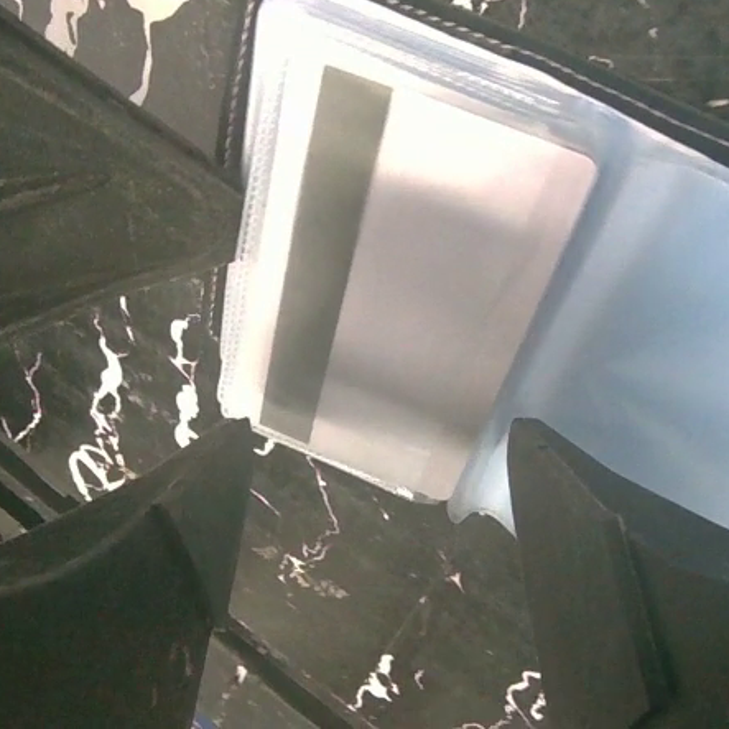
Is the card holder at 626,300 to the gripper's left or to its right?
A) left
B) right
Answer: B
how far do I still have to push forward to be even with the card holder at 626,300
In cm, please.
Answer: 0.7 centimetres.
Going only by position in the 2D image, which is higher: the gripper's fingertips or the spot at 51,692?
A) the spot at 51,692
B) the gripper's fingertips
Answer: B
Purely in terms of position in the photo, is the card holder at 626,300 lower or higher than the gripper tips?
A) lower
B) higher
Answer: B
